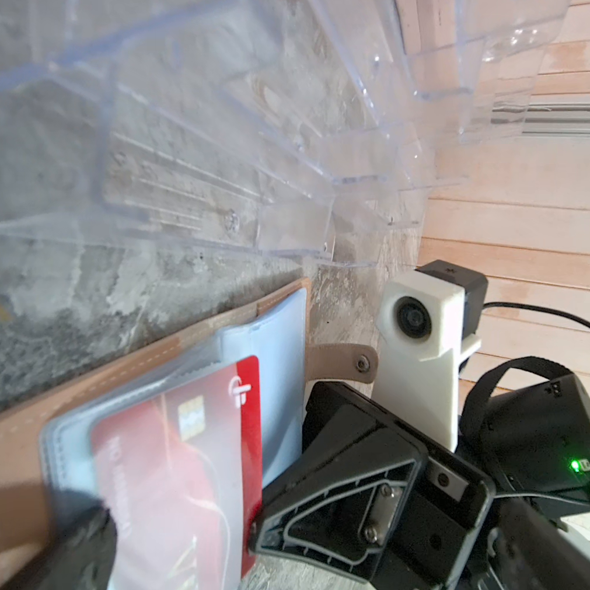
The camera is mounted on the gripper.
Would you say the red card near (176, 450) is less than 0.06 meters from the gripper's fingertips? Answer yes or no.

Yes.

